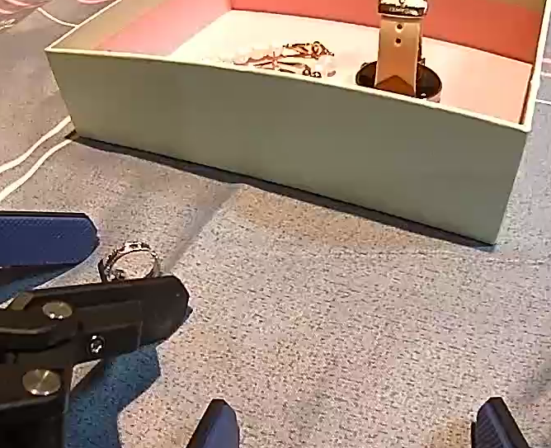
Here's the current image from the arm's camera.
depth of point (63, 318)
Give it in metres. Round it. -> About 0.10 m from the camera.
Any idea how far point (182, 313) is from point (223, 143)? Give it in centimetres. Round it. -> Estimated: 7 cm.
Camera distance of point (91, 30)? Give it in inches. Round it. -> Estimated at 9 in.
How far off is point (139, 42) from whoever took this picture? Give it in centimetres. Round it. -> 26 cm, roughly.
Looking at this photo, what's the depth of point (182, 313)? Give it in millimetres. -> Its depth is about 141 mm.
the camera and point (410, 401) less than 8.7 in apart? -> yes
